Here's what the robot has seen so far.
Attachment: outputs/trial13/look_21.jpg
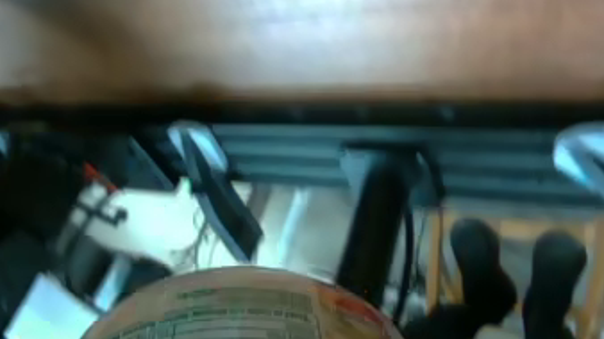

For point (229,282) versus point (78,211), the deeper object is point (78,211).
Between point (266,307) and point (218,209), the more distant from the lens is point (218,209).
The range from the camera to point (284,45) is 280 mm.
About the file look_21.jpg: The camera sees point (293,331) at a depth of 81 mm.
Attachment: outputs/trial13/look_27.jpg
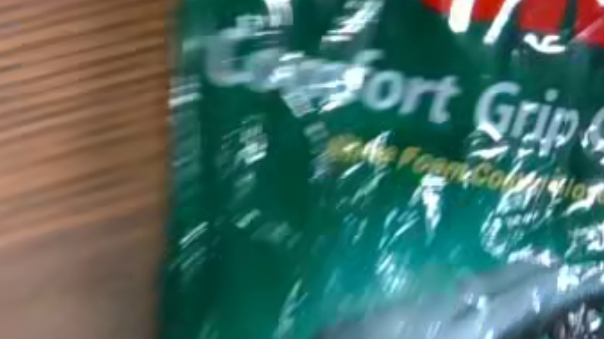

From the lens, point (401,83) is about 123 mm away.
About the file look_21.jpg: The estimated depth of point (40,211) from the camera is 361 mm.
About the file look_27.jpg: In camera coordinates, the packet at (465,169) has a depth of 131 mm.
